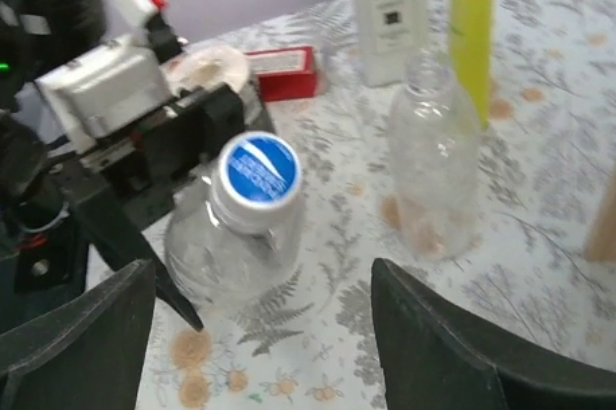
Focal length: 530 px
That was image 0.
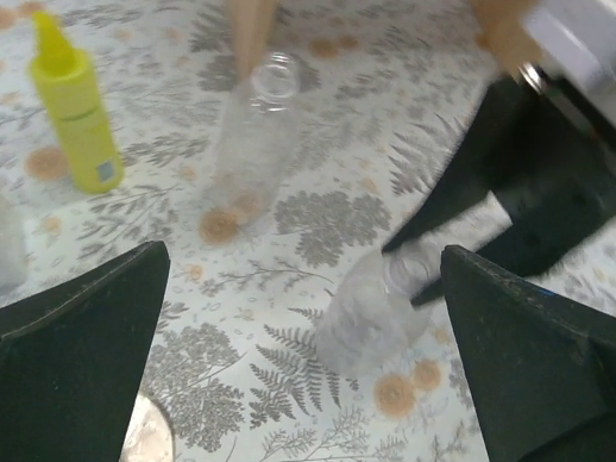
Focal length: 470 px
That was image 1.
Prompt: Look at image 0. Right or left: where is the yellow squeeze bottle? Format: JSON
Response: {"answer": "right"}

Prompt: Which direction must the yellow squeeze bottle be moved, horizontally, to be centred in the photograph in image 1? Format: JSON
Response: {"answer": "right"}

